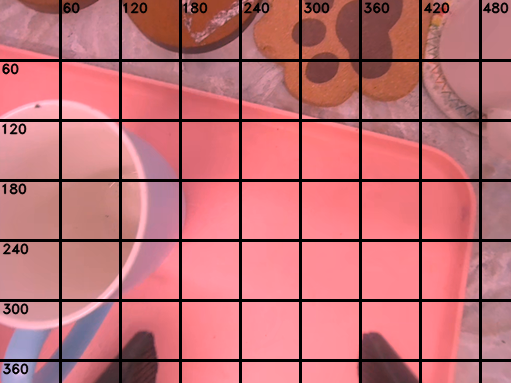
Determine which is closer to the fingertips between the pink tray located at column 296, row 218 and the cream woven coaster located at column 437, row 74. The pink tray — that one's closer.
